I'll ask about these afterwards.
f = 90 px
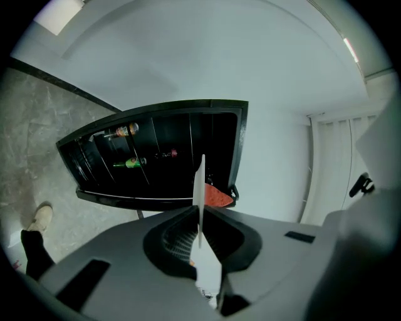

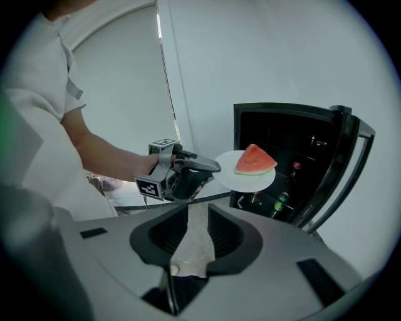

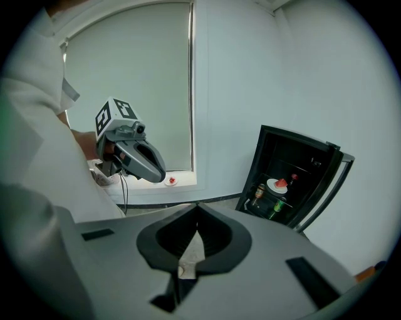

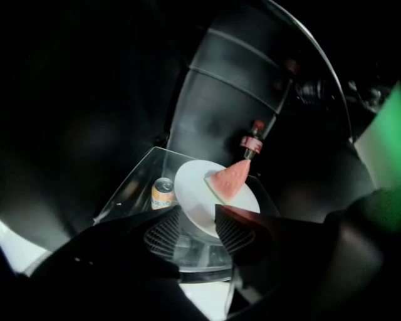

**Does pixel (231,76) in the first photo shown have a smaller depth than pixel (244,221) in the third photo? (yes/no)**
no

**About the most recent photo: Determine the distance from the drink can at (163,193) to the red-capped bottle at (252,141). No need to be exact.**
11 in

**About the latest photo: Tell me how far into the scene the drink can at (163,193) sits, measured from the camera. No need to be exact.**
9 in

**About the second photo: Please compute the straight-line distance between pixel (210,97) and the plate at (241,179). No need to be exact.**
27 in

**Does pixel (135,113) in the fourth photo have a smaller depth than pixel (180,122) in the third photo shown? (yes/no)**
yes

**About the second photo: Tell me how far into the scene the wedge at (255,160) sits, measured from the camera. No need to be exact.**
8 in

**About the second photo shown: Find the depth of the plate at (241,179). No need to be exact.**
8 in

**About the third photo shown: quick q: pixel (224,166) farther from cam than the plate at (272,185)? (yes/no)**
yes

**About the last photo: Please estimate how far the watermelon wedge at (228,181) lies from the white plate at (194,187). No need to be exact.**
2 in

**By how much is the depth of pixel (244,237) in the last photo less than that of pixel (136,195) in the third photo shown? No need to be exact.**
36 in

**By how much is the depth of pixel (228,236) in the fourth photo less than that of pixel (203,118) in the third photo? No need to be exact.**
26 in

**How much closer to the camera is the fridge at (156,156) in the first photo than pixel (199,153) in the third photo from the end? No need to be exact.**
12 in

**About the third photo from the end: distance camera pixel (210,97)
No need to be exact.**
26 in

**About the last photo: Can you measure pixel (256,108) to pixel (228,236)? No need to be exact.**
12 in

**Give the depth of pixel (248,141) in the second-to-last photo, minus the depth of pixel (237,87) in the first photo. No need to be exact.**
12 in

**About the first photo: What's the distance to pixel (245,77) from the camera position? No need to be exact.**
21 in

